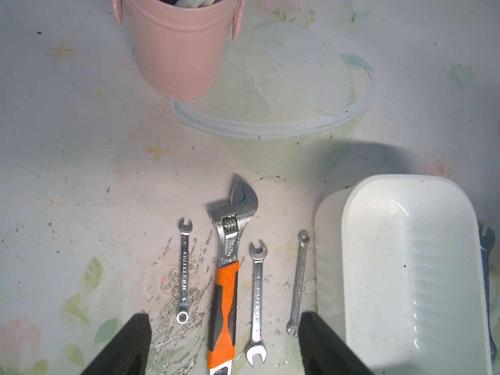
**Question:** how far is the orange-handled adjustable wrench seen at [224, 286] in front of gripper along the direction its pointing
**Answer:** About 10.4 centimeters

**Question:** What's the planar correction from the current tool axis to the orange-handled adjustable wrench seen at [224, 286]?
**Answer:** Right: 0.1 centimeters, down: 10.4 centimeters

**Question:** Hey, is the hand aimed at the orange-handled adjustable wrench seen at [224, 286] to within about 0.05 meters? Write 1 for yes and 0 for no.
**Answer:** 0

